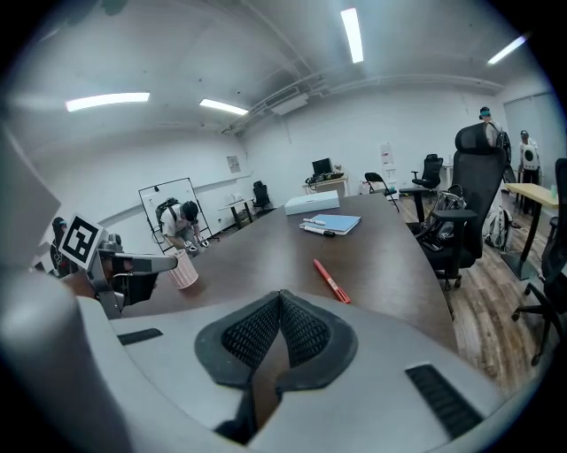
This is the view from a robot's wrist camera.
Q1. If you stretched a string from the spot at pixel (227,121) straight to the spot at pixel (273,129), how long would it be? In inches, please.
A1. 57.5 in

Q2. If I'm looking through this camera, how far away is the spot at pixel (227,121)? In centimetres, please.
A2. 334.0 cm

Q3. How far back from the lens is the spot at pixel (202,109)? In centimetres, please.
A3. 244.2 cm

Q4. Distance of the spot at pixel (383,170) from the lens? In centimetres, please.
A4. 266.5 cm

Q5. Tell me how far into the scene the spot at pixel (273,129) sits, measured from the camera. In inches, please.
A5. 147.6 in

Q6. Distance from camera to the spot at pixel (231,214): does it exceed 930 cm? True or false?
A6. false

